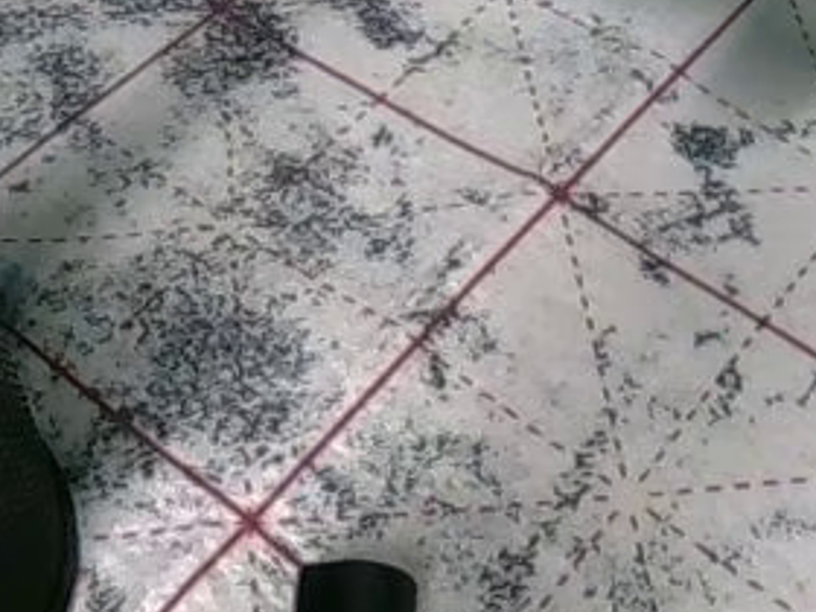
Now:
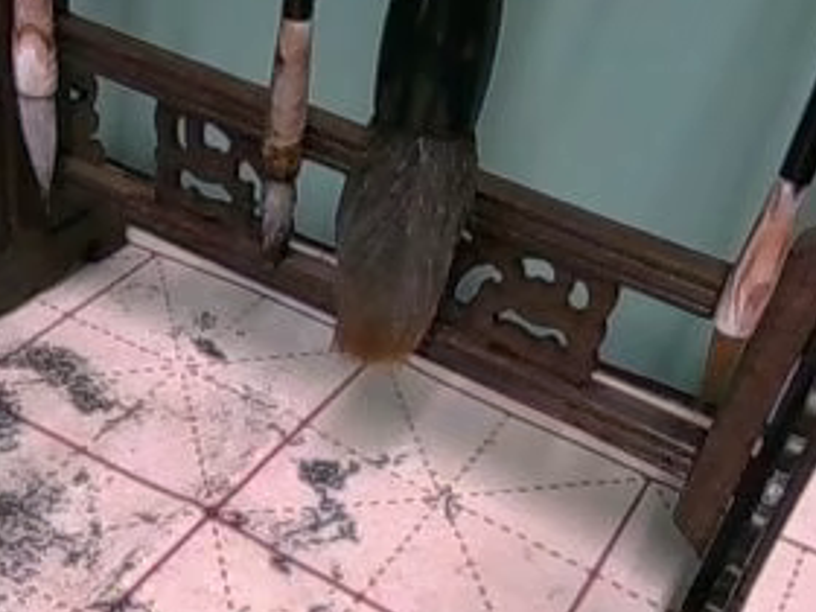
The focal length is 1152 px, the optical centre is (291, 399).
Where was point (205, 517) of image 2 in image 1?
[551, 199]
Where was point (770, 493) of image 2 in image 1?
out of view
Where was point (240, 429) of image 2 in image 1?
[591, 78]
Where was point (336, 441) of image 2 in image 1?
[721, 99]
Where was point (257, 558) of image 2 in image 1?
[623, 260]
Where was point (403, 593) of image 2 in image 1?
out of view
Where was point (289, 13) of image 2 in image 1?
out of view
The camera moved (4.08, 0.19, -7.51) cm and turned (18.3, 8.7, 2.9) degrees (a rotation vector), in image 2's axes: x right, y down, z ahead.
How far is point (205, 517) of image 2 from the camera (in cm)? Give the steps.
Same point in image 1: (551, 199)
Lens distortion: small
Without the rotation = (551, 199) rotated by (-18.3, -8.7, -2.9) degrees = (369, 563)
Shift in x = 369 - 205 = 164 px
Pixels from centre = 369 - 291 = 78 px
Depth = (focal length · move right - pixels from centre · move ahead) / shift = (1152 · 4.08 - 78 · (-7.51)) / 164 = (4700.16 - (-585.78)) / 164 = 5285.94 / 164 = 32.2 cm
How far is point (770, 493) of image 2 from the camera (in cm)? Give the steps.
Same point in image 1: out of view, so can't triangulate
Depth ≈ 25.4 cm
